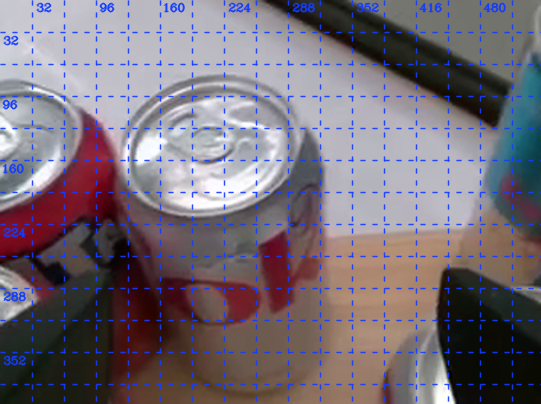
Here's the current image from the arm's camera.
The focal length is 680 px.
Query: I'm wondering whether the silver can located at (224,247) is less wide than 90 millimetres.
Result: Yes
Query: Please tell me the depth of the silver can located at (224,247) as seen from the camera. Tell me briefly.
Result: The camera is 189 millimetres from the silver can located at (224,247).
